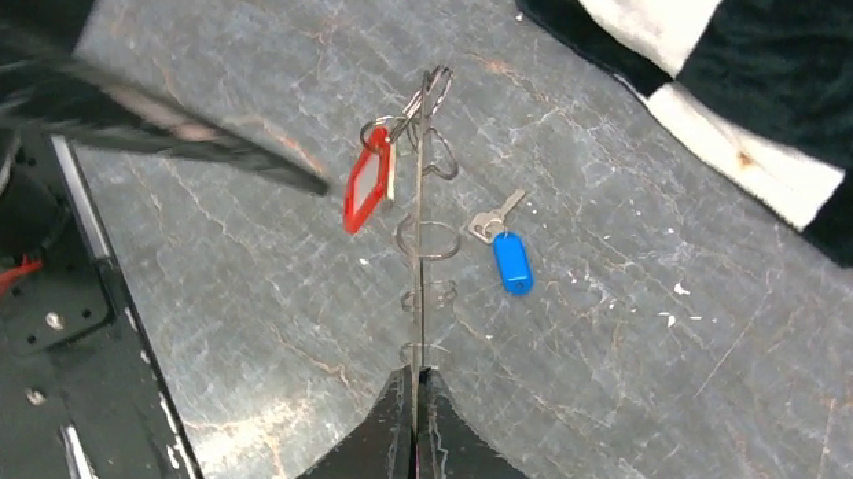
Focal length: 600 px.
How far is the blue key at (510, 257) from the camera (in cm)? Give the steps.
Real size ≈ 4.7 cm
Edge pixels: (504, 232), (521, 294)
Apparent size = sqrt((521 - 504)^2 + (294 - 232)^2) = 64 px
Distance from the camera = focal length * real size / apparent size = 600 * 4.7 / 64 = 44.1 cm
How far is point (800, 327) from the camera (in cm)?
41.2
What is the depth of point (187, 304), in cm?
42.5
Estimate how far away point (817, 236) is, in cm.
42.1
